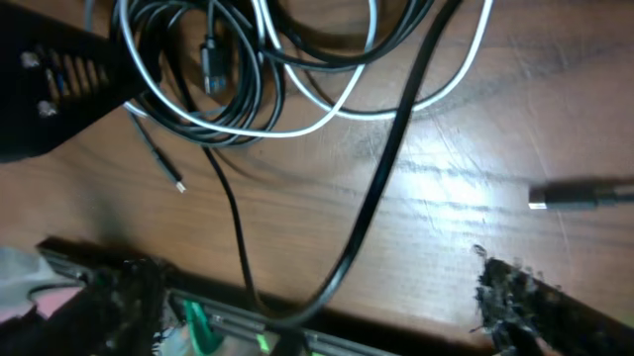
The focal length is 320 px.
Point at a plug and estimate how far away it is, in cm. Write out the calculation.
Position in the image: (212, 50)
Endpoints: (211, 35), (217, 92)
Span in pixels = √((217 - 211)² + (92 - 35)²) = 57 px
Real span ≈ 3.2 cm
Distance = focal length · real span / span in pixels = 320 · 3.2 / 57 = 18.0 cm
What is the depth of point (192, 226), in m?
0.308
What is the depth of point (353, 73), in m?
0.168
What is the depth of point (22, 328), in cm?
33.2
